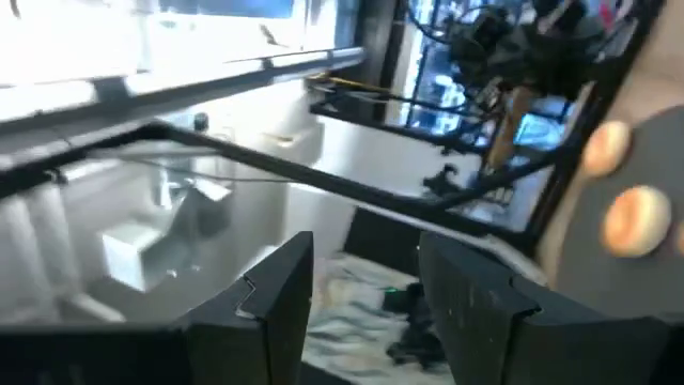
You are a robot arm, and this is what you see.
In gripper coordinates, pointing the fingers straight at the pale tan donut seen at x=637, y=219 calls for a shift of 12.5 inches to the right and 4.3 inches down.
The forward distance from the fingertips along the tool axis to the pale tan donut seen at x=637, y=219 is 9.8 inches.
